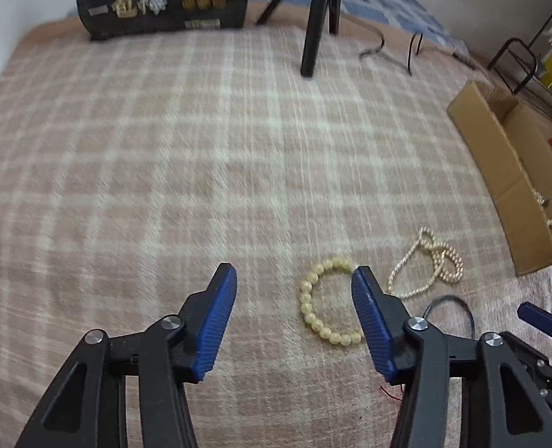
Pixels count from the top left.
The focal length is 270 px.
Prompt: Compute the depth of the open cardboard box located at 492,162 in camera coordinates. [cm] Format: JSON
Response: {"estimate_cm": 23.9}

Prompt: Tell me the distance from the camera to the point at 252,343. [cm] Format: JSON
Response: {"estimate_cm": 16.4}

Prompt: what is distance of the black tripod located at 316,4 to the camera
[cm] Format: JSON
Response: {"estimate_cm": 22.3}

Prompt: how far apart the point at 308,313 and the open cardboard box located at 492,162
[cm] Format: JSON
Response: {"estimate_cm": 27.5}

Prompt: Quick one: depth of the point at 380,409? [cm] Format: JSON
Response: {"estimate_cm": 15.5}

Prompt: How far back from the lens is the point at 220,71? [cm] Format: JSON
Response: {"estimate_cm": 25.3}

